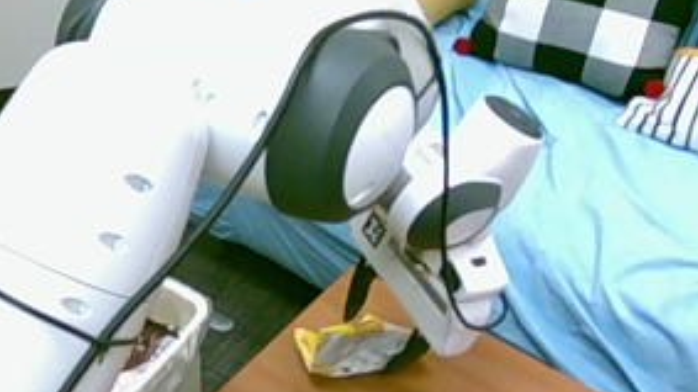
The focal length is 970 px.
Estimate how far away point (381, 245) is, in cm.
107.2
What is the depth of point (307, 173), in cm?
48.1
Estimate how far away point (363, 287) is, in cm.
112.1
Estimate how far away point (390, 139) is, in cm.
48.7
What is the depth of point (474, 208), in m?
0.86
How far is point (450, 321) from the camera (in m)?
1.00
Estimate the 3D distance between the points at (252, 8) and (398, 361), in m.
0.65
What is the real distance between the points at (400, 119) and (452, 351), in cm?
55.3
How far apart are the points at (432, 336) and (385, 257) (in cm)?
10.6
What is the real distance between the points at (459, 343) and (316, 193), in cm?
55.7
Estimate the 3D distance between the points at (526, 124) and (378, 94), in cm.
45.8
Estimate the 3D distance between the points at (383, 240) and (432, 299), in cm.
9.4
